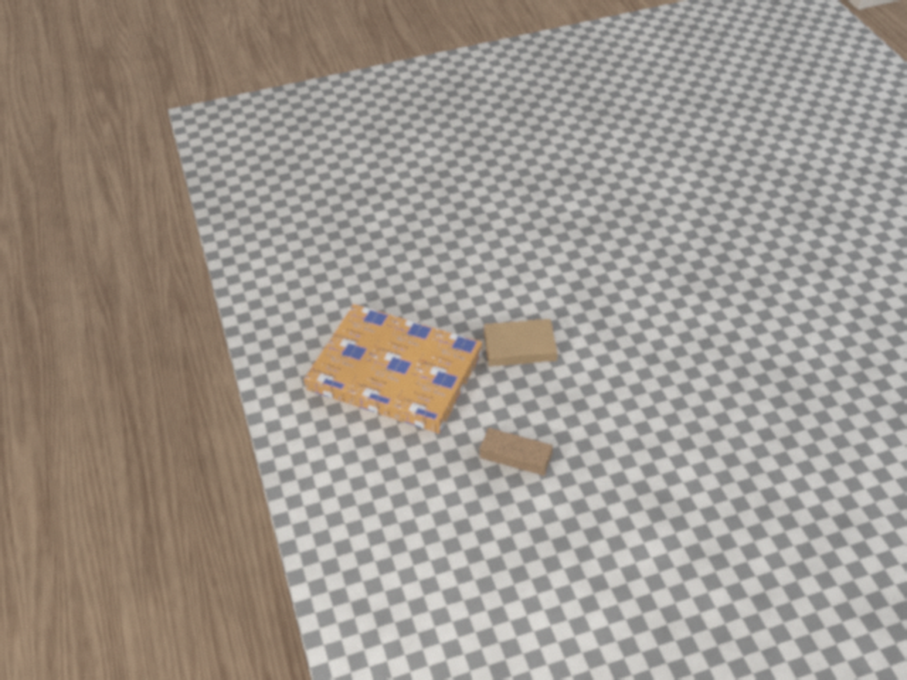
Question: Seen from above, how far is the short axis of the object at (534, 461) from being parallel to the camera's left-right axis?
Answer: 69 degrees

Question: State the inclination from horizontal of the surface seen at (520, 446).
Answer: 0 degrees

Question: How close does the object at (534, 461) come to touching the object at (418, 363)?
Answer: 4.9 centimetres

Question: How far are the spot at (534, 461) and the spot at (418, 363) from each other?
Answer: 17.7 centimetres

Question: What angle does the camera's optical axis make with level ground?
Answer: 48 degrees

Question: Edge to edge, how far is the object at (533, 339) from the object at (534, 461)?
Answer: 9.7 centimetres

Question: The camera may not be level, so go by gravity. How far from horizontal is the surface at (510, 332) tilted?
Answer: 0 degrees

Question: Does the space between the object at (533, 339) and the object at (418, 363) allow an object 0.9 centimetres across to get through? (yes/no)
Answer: No

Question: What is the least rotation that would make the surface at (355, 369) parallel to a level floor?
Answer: 0 degrees

